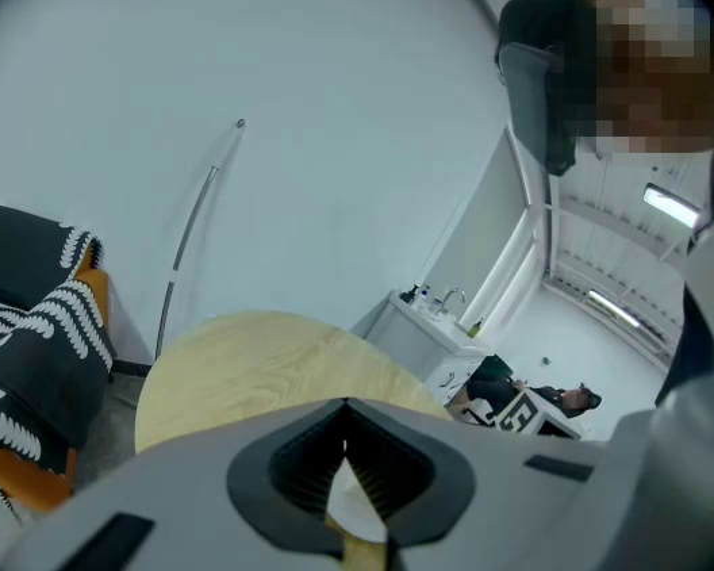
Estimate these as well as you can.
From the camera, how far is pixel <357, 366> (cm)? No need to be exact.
approximately 46 cm

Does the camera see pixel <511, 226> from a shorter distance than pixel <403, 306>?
no

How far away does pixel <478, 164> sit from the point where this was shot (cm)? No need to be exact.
approximately 114 cm

